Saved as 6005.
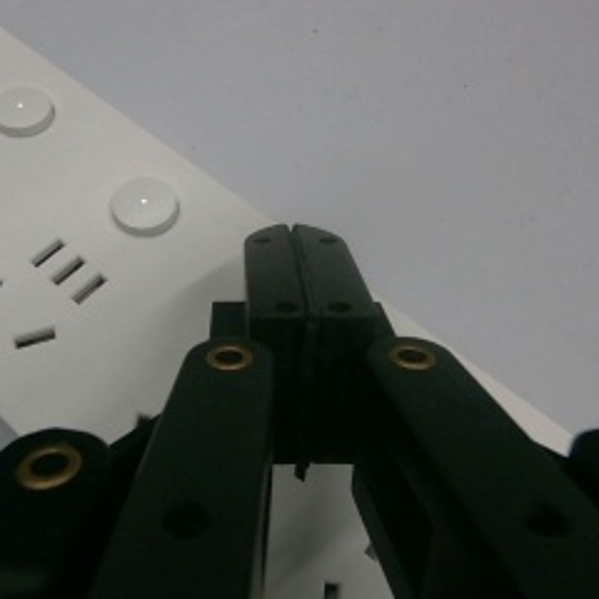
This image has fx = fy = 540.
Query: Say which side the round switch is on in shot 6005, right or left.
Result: left
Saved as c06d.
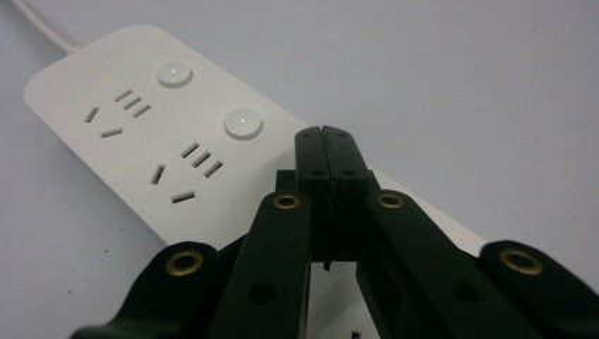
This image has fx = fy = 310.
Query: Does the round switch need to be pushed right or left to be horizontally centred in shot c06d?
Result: right
